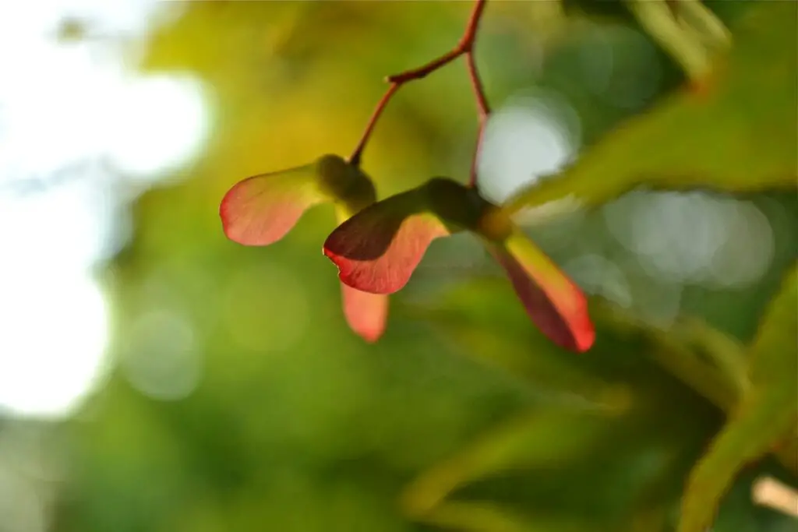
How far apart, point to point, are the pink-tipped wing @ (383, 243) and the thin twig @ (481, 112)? About 3.1cm
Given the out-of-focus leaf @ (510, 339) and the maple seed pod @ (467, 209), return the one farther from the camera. The out-of-focus leaf
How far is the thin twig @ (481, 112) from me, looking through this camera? About 12.7cm
